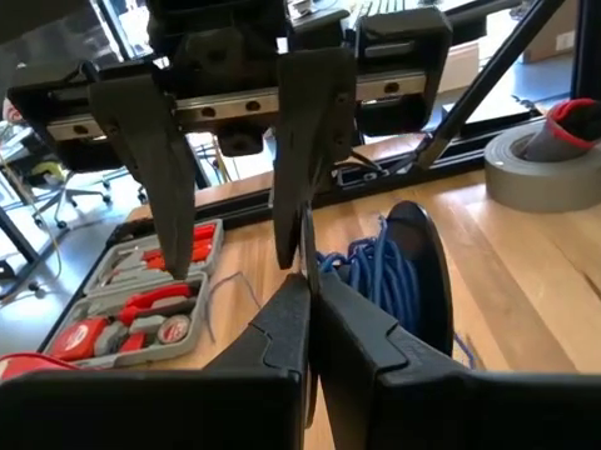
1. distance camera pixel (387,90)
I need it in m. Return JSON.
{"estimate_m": 0.20}
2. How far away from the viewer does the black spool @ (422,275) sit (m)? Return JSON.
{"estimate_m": 0.13}
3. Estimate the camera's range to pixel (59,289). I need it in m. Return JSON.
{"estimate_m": 2.32}
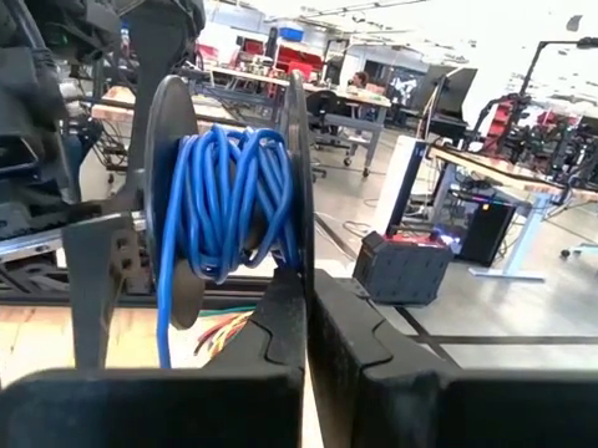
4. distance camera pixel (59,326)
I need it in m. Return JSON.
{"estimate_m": 0.49}
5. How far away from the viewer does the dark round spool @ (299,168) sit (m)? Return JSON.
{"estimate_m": 0.10}
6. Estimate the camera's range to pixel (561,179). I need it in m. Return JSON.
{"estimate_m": 3.06}
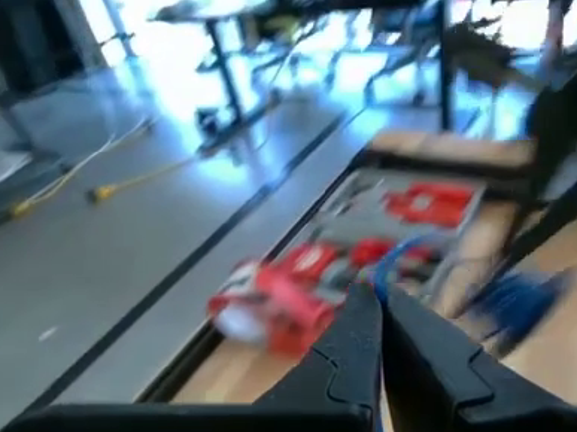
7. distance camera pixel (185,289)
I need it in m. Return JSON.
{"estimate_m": 1.97}
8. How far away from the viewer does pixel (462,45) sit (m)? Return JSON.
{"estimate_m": 0.25}
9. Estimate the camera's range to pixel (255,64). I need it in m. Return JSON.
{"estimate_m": 3.74}
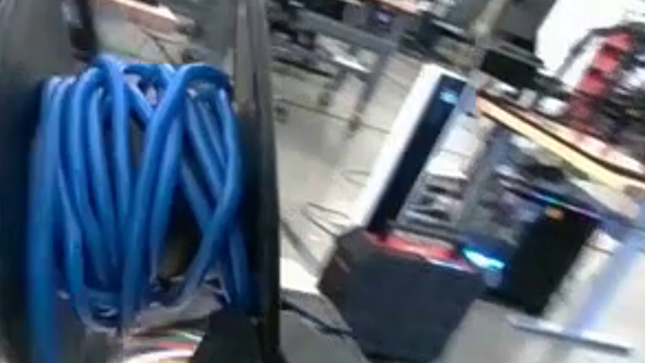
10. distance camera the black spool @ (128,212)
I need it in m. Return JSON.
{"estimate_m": 0.11}
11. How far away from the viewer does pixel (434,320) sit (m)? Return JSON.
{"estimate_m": 2.46}
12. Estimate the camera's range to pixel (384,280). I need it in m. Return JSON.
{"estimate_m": 2.29}
